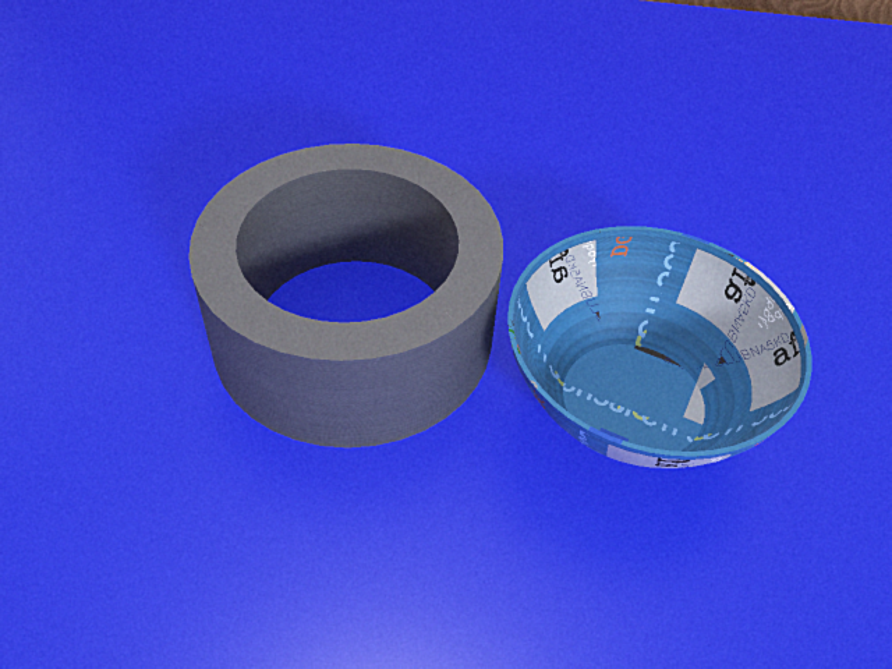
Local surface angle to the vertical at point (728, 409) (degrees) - 37°
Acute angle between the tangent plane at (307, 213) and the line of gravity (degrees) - 0°
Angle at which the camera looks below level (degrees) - 49°
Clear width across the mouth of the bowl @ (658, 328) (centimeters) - 9.6 centimeters
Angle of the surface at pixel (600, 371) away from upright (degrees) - 90°
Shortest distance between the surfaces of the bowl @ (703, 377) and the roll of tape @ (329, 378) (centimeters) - 0.5 centimeters
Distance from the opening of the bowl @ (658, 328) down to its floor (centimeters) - 3.9 centimeters
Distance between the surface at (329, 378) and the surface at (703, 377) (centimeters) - 14.0 centimeters
